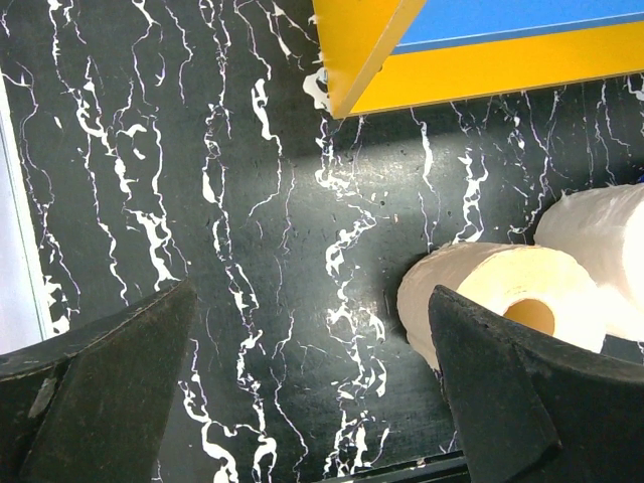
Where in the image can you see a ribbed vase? I can't find the ribbed vase in this picture.
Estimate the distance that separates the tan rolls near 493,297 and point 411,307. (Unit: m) 0.079 m.
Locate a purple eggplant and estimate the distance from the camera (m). No purple eggplant in view, so I can't say.
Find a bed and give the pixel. I can't see the bed here.
